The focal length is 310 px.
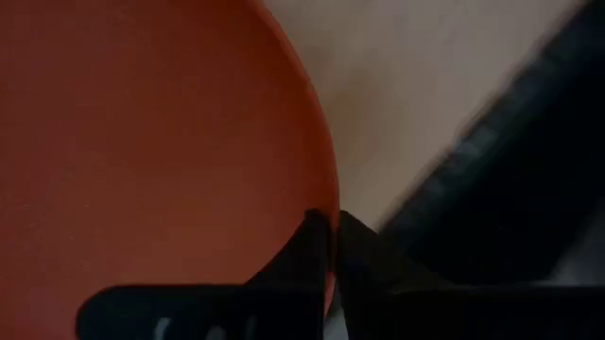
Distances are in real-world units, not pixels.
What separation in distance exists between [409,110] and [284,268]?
0.099 metres

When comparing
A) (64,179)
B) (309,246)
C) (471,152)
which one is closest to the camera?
(309,246)

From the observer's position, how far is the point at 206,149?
12.2 centimetres

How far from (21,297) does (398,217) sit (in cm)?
18.3

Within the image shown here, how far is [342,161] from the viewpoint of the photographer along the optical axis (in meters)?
0.140

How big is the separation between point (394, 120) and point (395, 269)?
87 millimetres

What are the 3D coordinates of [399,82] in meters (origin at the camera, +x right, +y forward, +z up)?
(0.040, 0.128, 0.038)

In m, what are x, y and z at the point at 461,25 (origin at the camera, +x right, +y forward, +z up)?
(0.064, 0.123, 0.060)

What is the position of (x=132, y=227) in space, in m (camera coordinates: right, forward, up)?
(-0.076, 0.134, -0.024)

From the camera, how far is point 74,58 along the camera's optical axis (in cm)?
10.5

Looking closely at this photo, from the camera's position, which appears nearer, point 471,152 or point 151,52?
point 151,52

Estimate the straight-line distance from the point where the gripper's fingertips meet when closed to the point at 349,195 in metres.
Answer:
0.041

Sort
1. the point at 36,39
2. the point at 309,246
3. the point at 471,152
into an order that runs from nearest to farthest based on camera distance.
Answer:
the point at 309,246 < the point at 36,39 < the point at 471,152

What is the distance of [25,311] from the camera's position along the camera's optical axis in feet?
0.463

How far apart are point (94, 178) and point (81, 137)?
1.7 cm

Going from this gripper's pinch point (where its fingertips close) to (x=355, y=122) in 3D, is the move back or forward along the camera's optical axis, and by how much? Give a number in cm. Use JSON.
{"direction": "forward", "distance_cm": 2.3}

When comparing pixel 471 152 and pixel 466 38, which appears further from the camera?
pixel 471 152

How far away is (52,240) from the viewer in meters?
0.132

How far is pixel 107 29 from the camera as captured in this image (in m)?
0.102

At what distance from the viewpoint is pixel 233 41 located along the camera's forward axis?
0.347 feet

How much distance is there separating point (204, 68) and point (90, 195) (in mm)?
74

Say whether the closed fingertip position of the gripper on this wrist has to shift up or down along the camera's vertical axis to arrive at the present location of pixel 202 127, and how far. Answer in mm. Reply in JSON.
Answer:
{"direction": "up", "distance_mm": 37}

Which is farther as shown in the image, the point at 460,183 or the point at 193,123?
the point at 460,183

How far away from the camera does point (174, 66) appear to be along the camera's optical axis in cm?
10.9

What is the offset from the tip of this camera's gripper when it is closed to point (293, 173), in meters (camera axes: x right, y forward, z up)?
(-0.014, 0.011, 0.019)

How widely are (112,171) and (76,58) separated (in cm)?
4.4

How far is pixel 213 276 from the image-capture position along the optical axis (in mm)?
140
